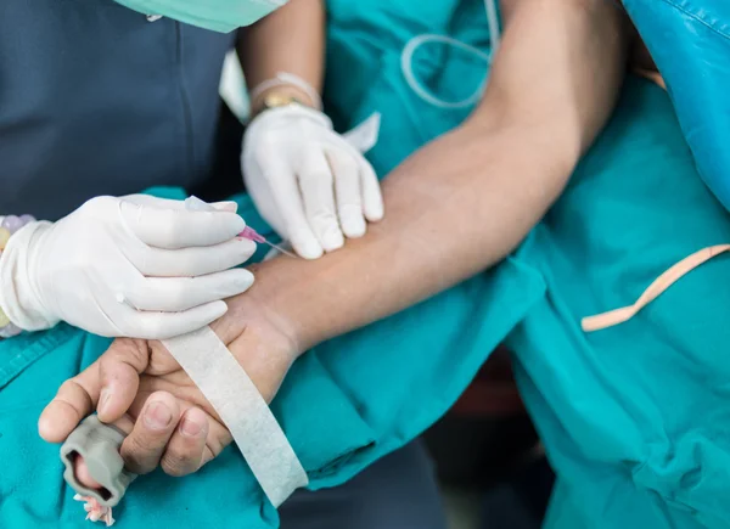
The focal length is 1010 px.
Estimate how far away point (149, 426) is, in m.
0.629
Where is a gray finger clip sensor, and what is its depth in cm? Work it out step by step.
Location: (97, 460)
Endpoints: (83, 421), (113, 506)
Size in the image = √((113 − 83)² + (506 − 421)²) = 90 px
Real size ≈ 5.6 cm
Distance from the camera = focal length × real size ÷ size in the image = 1010 × 5.6 ÷ 90 = 62.8 cm
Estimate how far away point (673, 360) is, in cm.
75.4
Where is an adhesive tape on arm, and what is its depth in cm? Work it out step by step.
Location: (241, 411)
Endpoints: (187, 333), (293, 490)
Size in the image = √((293 − 187)² + (490 − 333)²) = 189 px
Real size ≈ 12.9 cm
Distance from the camera = focal length × real size ÷ size in the image = 1010 × 12.9 ÷ 189 = 68.9 cm
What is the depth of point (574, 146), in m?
0.843
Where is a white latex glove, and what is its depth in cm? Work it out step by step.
Location: (308, 180)
Endpoints: (258, 116), (353, 236)
Size in the image = √((353 − 258)² + (236 − 116)²) = 153 px
Real size ≈ 12.4 cm
Distance from the camera = focal length × real size ÷ size in the image = 1010 × 12.4 ÷ 153 = 81.9 cm
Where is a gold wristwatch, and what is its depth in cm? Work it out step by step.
Location: (278, 102)
Endpoints: (257, 105), (303, 101)
Size in the image = √((303 − 257)² + (105 − 101)²) = 46 px
Real size ≈ 4.2 cm
Distance from the camera = focal length × real size ÷ size in the image = 1010 × 4.2 ÷ 46 = 92.2 cm
